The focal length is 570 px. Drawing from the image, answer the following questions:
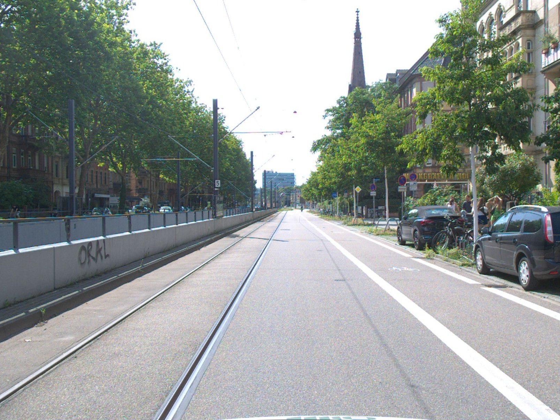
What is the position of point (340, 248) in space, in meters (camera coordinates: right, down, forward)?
(2.28, 1.37, 21.28)

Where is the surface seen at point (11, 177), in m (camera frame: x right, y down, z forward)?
(-30.48, -3.50, 65.31)

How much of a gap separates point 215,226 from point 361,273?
17.3 meters

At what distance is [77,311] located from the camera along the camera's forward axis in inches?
340

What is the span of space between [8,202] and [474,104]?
4936 centimetres

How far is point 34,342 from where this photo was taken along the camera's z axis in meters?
6.75

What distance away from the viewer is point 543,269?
1000 centimetres

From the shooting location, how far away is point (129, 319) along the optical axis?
318 inches

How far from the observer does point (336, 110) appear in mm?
74756

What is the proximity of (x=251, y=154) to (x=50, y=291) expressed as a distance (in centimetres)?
5265

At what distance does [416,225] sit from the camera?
20.0 metres

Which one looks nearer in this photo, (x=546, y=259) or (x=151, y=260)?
(x=546, y=259)

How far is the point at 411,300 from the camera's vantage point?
9.36 meters

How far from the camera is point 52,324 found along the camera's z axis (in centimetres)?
778

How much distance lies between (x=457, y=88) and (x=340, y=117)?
55.7 m

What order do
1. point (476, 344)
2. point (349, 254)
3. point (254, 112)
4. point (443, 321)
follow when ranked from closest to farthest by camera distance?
point (476, 344)
point (443, 321)
point (349, 254)
point (254, 112)

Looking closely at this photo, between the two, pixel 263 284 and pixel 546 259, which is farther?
pixel 263 284

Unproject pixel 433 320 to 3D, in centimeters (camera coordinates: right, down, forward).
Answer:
(210, 145, 768)

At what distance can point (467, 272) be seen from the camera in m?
13.8

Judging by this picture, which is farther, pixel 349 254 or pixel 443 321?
pixel 349 254

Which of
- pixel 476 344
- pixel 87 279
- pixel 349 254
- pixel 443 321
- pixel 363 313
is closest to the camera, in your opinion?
pixel 476 344

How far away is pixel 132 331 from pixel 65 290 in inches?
122

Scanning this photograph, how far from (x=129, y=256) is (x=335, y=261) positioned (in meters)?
5.79
